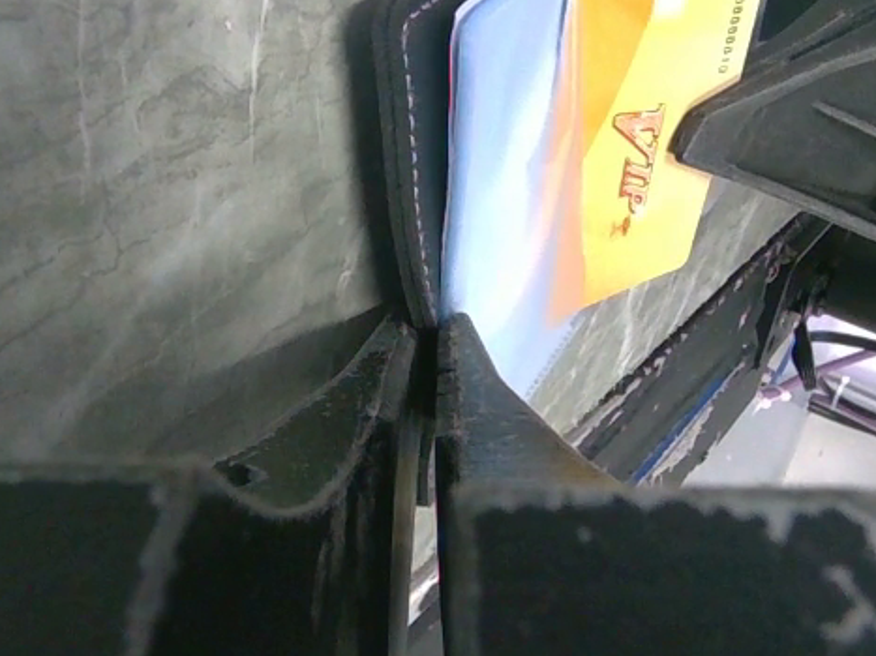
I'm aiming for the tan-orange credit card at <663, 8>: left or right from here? Right, as far as I can tell.
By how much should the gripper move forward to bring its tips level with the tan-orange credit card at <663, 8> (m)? Approximately 0.060 meters.
